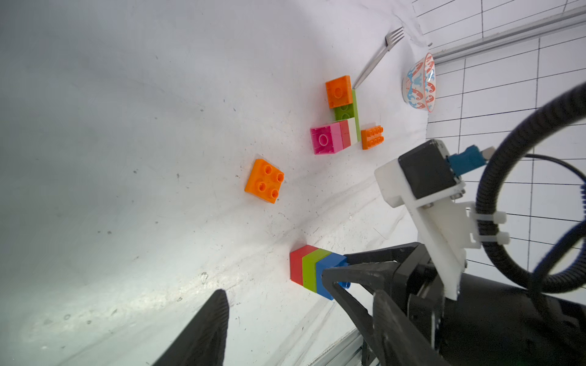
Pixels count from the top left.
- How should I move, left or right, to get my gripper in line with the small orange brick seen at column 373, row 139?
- For the small orange brick seen at column 373, row 139, it's right.
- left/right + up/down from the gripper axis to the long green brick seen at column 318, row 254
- The in-plane displacement from the gripper axis to the long green brick seen at column 318, row 254 amounts to 0.7 inches to the right and 3.2 inches down.
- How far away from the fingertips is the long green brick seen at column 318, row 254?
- 5.3 inches.
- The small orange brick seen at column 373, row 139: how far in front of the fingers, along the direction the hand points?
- 11.7 inches from the fingertips.
